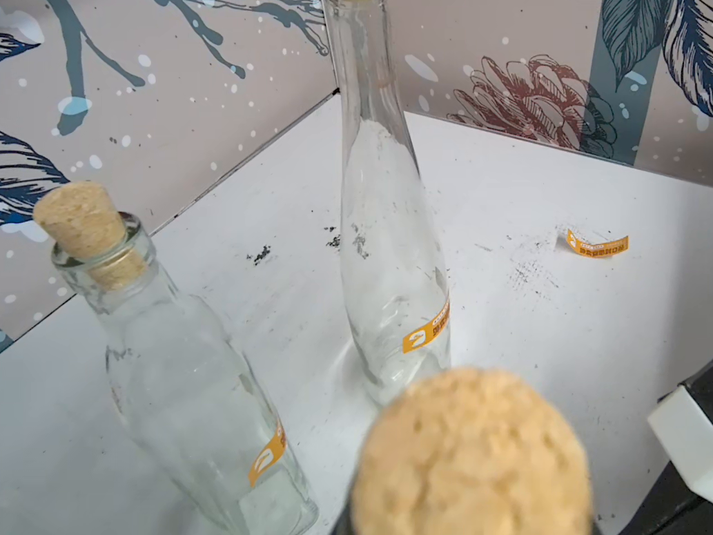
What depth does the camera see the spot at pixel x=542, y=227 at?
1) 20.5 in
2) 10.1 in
1) 20.5 in
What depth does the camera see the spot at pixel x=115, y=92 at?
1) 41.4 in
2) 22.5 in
2) 22.5 in
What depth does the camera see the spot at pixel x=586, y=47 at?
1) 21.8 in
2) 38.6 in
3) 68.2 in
1) 21.8 in
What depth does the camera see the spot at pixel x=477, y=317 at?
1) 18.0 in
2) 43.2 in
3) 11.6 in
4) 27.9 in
1) 18.0 in
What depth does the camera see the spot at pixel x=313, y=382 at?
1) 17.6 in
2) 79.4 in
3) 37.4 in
1) 17.6 in
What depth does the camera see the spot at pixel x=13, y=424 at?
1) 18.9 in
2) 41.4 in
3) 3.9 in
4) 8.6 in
1) 18.9 in
